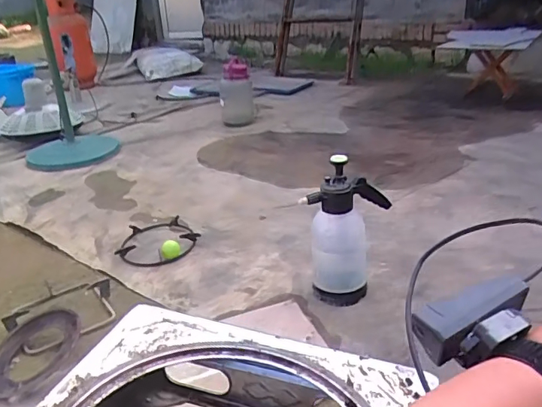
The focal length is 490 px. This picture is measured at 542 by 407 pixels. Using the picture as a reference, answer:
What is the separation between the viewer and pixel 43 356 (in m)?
1.033

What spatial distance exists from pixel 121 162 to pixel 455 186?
1.318m

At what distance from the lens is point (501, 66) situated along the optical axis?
231.5 cm

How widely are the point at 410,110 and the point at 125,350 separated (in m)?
2.021

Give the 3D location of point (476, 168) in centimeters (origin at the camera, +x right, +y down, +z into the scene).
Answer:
(69.4, -11.9, 166.7)

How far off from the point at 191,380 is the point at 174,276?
0.830 m

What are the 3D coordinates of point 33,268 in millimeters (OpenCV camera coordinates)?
(-676, 186, 1389)

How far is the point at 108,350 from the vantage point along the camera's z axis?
42.5 centimetres

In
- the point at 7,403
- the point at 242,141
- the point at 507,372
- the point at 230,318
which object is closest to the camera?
the point at 507,372

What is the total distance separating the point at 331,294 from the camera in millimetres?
1134

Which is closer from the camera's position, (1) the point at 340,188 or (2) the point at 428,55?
(1) the point at 340,188

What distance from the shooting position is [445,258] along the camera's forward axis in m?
1.199

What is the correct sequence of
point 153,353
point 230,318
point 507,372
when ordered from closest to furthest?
1. point 507,372
2. point 153,353
3. point 230,318

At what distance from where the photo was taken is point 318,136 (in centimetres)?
215.4

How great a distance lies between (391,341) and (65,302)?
31.17 inches

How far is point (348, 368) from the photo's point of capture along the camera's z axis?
0.420m

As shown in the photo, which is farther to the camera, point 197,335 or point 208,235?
point 208,235

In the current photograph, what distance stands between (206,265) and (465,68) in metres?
1.806

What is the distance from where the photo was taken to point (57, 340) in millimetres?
1046

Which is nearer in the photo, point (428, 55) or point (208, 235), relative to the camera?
point (208, 235)

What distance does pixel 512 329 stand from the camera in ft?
0.935

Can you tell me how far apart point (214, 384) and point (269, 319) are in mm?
620

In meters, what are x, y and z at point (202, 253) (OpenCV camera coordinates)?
(-0.193, 0.140, 1.385)
